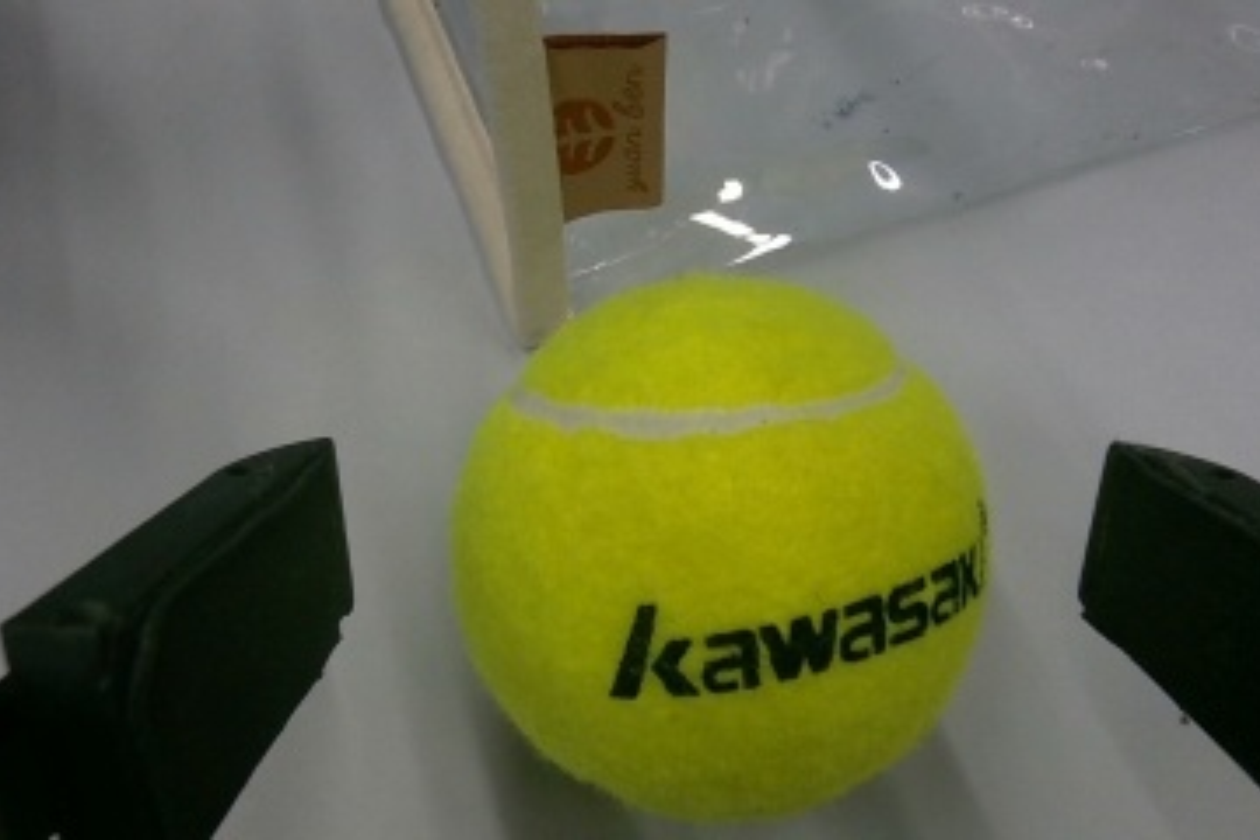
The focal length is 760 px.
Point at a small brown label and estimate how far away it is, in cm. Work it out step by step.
Location: (607, 124)
Endpoints: (554, 128), (662, 123)
Apparent span = √((662 − 554)² + (128 − 123)²) = 108 px
Real span ≈ 1.7 cm
Distance = focal length × real span / apparent span = 760 × 1.7 / 108 = 12.0 cm
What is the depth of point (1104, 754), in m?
0.119
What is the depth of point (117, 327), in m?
0.155
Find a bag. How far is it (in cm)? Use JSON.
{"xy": [960, 124], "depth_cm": 17.4}
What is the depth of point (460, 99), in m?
0.174
